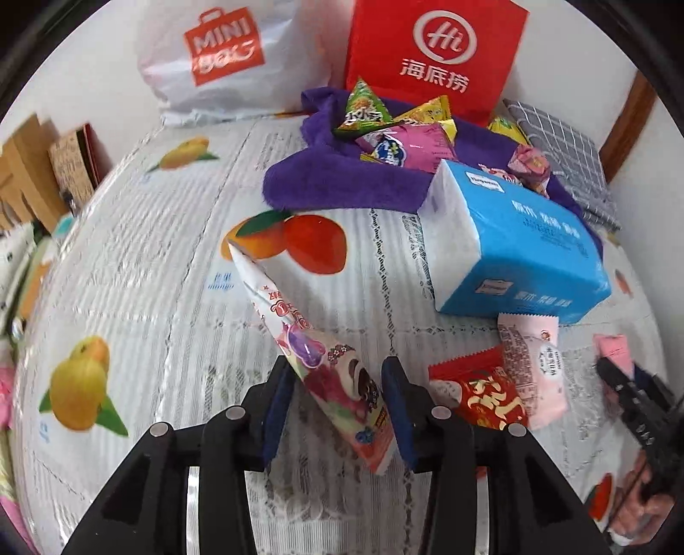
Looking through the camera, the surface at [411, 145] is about 7 in away.
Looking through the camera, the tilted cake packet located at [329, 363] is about 4 in away.
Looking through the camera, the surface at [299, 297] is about 6 in away.
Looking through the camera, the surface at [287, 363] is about 4 in away.
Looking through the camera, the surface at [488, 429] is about 3 in away.
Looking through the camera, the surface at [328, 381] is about 4 in away.
